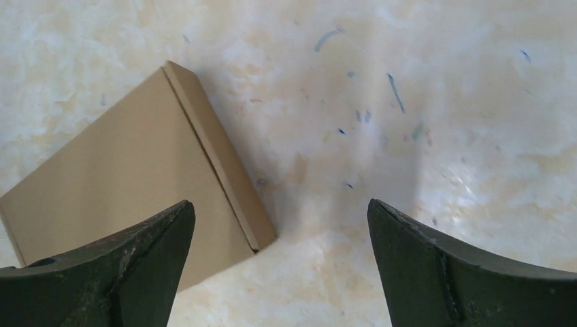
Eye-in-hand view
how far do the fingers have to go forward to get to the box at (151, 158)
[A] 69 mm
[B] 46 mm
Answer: B
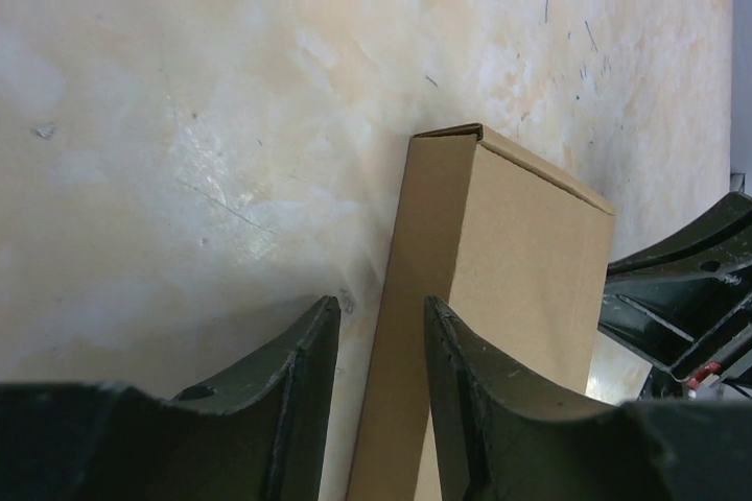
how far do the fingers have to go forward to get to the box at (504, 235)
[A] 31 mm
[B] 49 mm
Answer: A
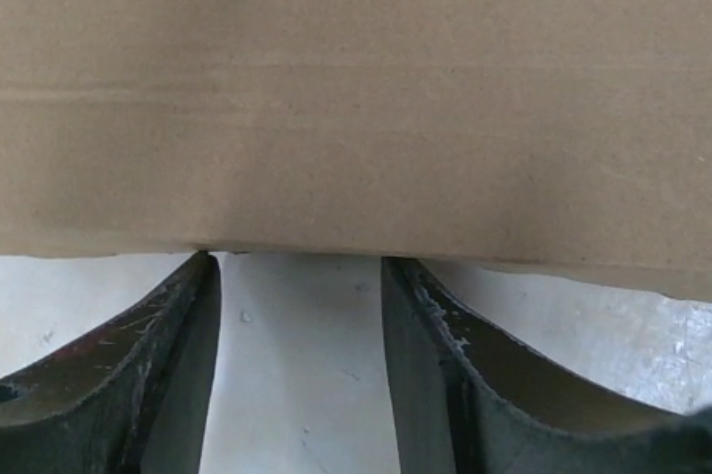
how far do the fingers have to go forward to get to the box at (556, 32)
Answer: 11 mm.
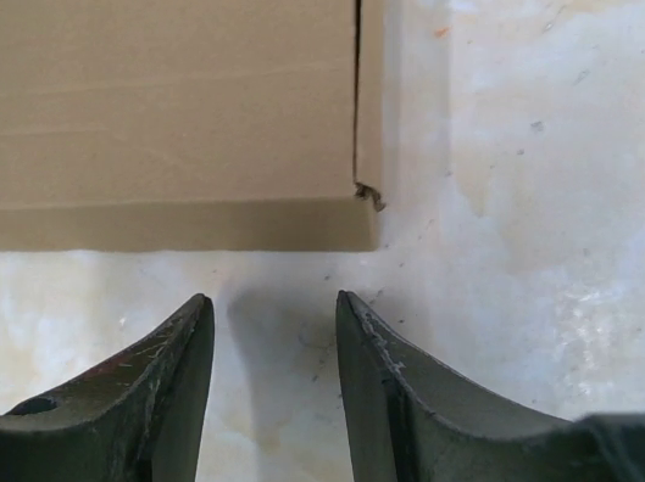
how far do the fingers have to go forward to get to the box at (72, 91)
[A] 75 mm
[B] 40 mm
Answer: B
